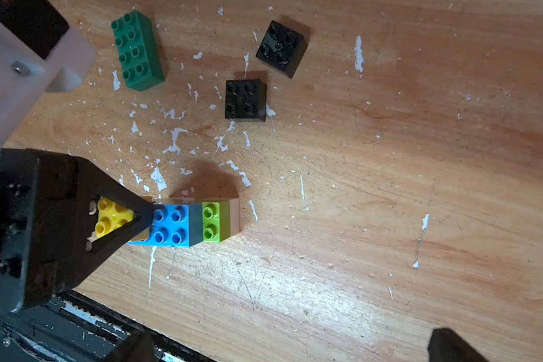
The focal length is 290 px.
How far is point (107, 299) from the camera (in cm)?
32.7
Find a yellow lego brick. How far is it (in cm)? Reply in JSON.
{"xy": [114, 216], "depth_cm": 21.2}
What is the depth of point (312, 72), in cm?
26.1
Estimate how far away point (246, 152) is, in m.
0.279
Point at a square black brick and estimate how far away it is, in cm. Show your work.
Location: (245, 97)
Edge pixels: (225, 100), (266, 100)
Size in pixels = 266 - 225 = 41 px
Real size ~ 3.6 cm
Distance from the camera = focal length * real size / size in pixels = 290 * 3.6 / 41 = 25.5 cm
